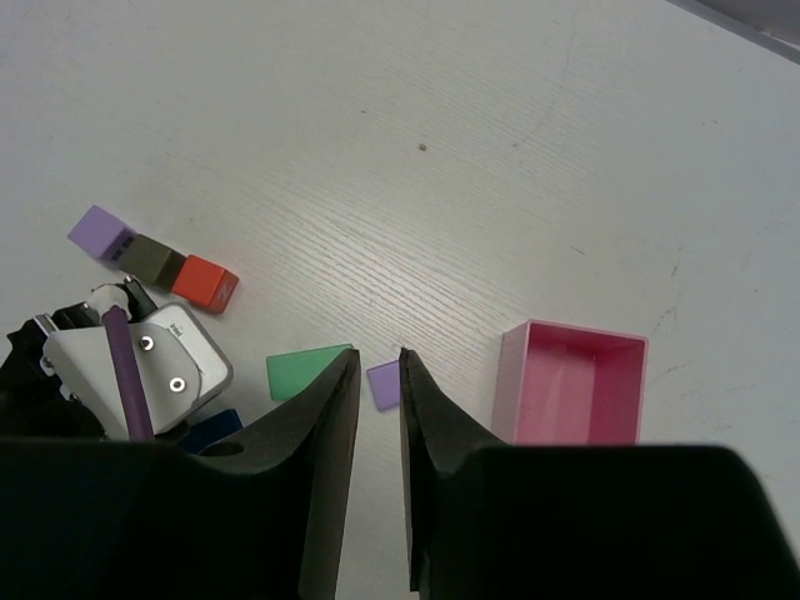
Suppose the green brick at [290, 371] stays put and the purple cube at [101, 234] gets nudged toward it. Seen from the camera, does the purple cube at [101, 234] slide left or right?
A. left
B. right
B. right
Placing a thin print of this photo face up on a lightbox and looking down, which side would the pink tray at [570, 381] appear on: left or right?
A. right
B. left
A. right
